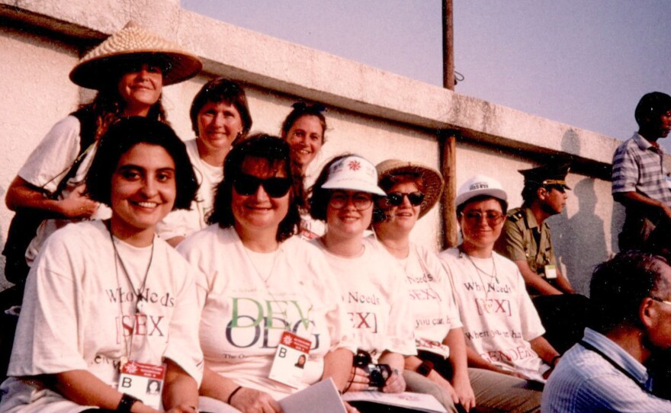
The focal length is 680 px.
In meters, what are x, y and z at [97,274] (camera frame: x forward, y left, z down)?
(2.40, 0.84, 0.24)

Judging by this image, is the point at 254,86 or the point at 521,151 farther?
the point at 521,151

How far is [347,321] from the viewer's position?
10.6 ft

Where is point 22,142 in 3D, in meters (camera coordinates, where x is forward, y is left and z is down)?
(4.02, 1.86, -0.38)

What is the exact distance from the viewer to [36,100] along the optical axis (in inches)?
161

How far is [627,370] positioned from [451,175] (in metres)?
3.91

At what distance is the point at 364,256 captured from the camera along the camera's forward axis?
3.65 metres

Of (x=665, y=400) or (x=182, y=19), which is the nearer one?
(x=665, y=400)

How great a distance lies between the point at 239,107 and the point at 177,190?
1.30 meters

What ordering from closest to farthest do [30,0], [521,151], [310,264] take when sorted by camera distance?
[310,264] → [30,0] → [521,151]

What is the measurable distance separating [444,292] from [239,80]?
2.26 meters

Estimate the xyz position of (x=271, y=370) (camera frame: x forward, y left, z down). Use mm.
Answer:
(2789, 266, 677)

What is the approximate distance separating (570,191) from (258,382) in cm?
602

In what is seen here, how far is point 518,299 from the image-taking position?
14.6 feet

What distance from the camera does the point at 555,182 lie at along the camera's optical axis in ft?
19.8

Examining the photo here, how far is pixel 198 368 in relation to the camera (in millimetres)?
2600

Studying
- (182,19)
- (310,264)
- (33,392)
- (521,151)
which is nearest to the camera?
(33,392)

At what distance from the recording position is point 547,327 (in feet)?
16.6

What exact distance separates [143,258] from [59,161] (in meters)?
0.93

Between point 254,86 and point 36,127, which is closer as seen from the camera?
point 36,127

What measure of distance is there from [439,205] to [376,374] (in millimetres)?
3326

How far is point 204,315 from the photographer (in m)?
2.83

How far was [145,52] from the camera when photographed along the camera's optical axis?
352 cm
